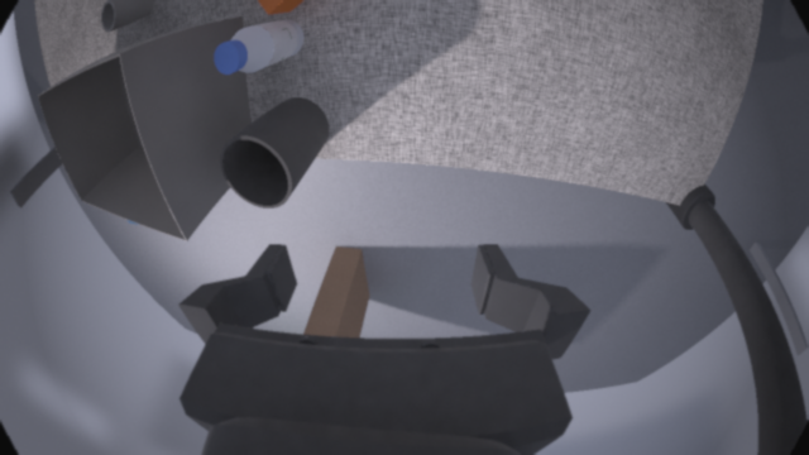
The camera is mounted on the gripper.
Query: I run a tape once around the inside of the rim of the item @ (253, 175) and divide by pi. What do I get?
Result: 8 cm
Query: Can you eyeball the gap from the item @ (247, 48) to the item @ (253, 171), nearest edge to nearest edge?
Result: 5 cm
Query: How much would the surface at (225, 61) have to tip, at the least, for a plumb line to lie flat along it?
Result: 90 deg
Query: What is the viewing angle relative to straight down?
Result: 44 deg
